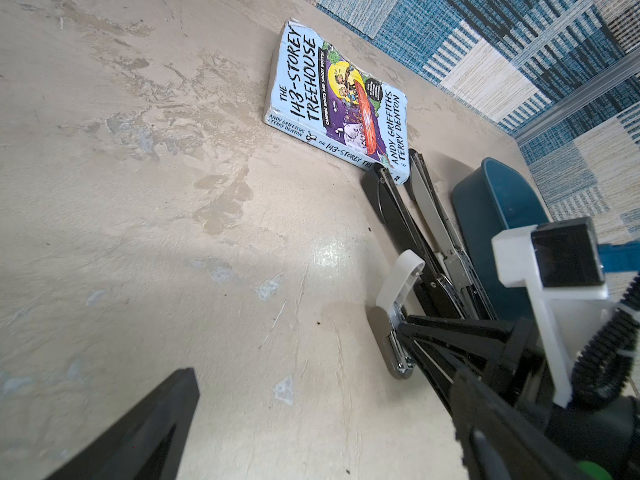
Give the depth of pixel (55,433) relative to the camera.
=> 14 centimetres
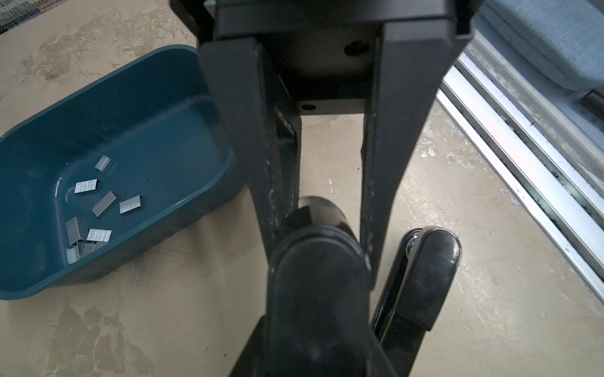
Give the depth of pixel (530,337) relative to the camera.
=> 20 centimetres
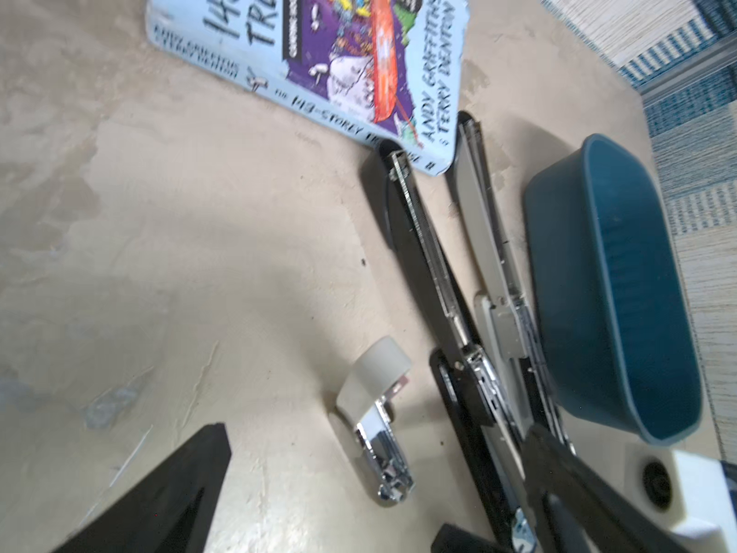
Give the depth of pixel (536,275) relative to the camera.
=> 29 centimetres
